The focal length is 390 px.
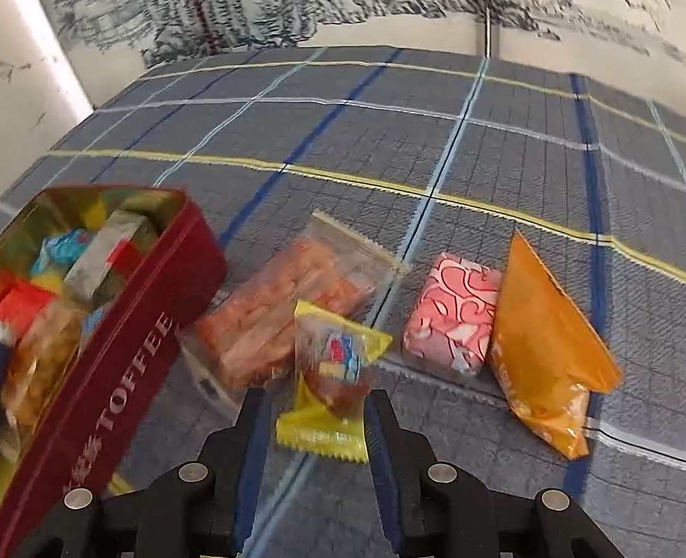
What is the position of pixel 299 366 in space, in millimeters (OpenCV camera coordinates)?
(-16, 32, 140)

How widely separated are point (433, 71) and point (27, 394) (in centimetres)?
44.1

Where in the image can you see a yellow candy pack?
(332, 383)

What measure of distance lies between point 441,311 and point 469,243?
0.07 m

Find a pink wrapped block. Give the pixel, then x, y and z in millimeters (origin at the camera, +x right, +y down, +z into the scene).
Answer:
[457, 320], at (43, 15, 141)

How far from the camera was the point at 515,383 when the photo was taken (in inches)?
4.82

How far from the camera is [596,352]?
10.1 cm

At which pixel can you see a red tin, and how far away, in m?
[113, 395], 0.134 m

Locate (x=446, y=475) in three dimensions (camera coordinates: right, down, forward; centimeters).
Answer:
(2.4, 4.4, 7.6)

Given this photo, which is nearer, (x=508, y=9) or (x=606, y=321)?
(x=606, y=321)

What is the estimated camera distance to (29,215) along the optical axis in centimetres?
21.7

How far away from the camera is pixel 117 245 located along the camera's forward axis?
0.634ft

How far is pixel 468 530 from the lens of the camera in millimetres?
59

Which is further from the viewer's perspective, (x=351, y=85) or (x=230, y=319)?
(x=351, y=85)

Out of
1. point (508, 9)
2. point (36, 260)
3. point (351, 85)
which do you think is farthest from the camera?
point (508, 9)

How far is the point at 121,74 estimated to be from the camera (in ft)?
2.35

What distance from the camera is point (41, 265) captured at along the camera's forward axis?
0.20 meters

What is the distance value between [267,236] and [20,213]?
19.7cm

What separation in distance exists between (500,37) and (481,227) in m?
0.44

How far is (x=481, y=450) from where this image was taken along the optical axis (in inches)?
5.14

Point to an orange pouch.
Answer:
(544, 345)
